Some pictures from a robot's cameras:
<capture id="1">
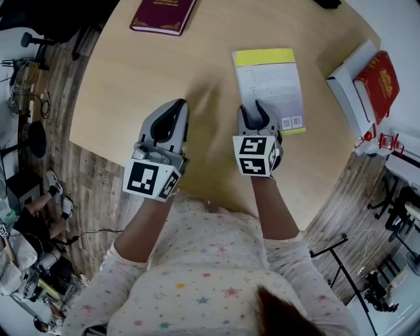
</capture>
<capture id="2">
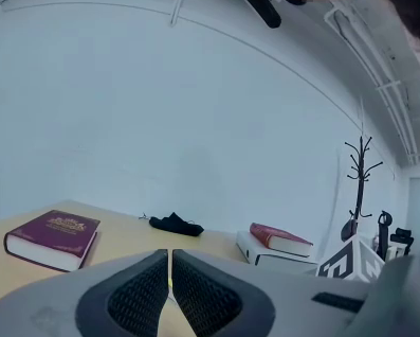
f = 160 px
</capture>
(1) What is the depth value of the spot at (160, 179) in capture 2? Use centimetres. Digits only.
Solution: 79.0
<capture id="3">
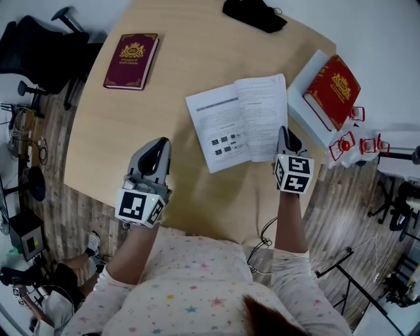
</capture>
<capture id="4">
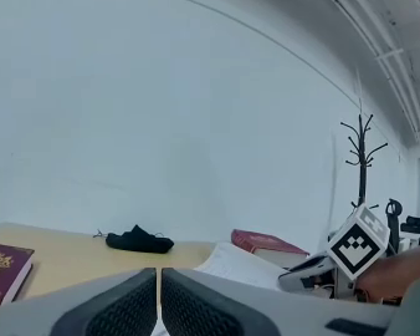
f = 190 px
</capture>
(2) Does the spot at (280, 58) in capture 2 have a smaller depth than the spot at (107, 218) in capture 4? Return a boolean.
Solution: False
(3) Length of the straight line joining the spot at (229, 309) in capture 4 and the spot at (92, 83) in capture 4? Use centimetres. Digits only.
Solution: 87.9
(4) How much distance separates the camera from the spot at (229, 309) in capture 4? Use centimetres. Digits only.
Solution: 6.5
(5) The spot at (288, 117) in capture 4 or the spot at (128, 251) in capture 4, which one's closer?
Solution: spot at (128, 251) in capture 4
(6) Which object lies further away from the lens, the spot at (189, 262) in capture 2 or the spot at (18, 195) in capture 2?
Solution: spot at (18, 195) in capture 2
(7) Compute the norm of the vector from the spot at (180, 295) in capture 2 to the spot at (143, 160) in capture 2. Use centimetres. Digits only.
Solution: 75.4
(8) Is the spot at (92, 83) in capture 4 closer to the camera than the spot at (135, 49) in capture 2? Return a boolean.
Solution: True
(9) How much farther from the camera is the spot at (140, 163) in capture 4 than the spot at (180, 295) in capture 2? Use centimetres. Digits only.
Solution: 66.1
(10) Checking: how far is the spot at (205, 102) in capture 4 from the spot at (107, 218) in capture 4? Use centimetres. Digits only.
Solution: 71.3
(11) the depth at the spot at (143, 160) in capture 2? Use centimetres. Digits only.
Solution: 75.9
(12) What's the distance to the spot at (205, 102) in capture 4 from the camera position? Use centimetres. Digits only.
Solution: 92.9
